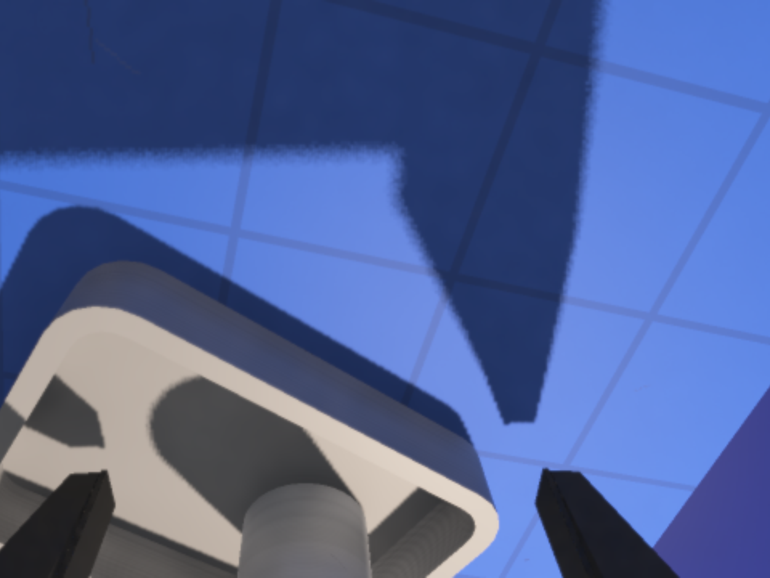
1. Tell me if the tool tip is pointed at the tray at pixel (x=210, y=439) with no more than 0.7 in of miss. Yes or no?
no
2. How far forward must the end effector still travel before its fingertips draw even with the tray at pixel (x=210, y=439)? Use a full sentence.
The gripper's remaining advance to be level with the tray at pixel (x=210, y=439) is 1.3 cm.
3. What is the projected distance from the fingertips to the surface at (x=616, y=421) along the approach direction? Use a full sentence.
Looking down the gripper's axis, the fingertips are behind the surface at (x=616, y=421) by 1.8 cm.
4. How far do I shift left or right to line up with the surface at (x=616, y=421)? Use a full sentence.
With respect to the gripper tips, the lateral displacement of the surface at (x=616, y=421) is 7.9 cm to the right.
